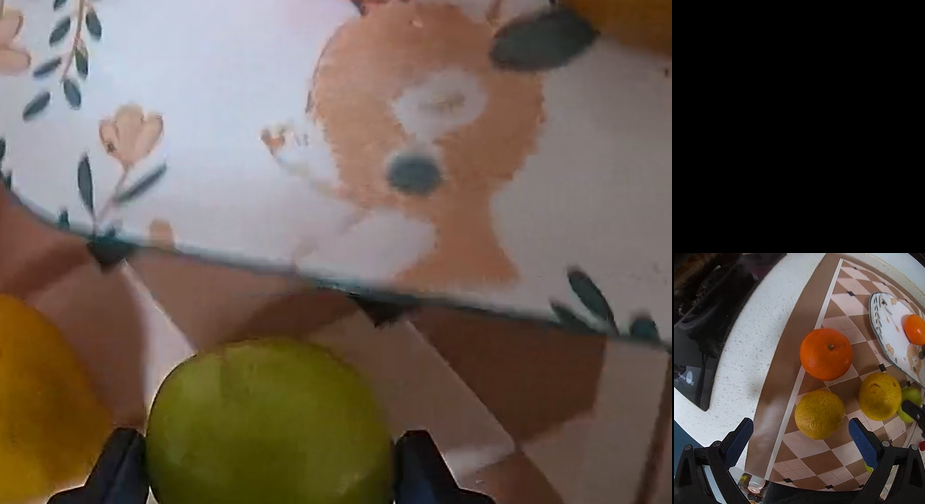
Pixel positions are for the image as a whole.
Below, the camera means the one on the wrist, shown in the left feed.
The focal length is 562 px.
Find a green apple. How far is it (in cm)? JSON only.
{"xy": [269, 466], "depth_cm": 9.8}
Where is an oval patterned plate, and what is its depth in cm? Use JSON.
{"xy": [183, 118], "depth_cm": 15.4}
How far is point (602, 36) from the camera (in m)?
0.124
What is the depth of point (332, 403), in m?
0.104
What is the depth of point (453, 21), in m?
0.135
